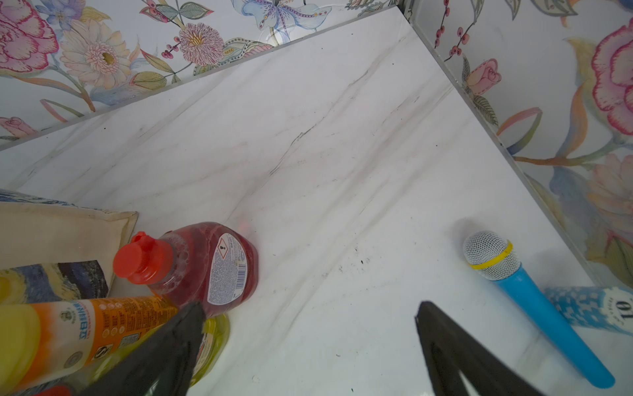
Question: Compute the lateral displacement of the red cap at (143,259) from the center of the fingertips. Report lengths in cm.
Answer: left 11.0 cm

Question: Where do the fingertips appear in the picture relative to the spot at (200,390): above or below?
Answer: above

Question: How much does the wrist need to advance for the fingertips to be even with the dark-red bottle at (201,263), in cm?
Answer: roughly 8.3 cm

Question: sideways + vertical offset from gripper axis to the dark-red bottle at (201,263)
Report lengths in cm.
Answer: left 9.6 cm; down 5.2 cm

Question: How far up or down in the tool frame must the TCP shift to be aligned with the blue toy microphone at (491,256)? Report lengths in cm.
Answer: down 9.5 cm

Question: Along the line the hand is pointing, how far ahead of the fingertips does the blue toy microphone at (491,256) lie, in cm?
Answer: roughly 14.1 cm

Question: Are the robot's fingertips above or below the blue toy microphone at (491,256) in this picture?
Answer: below

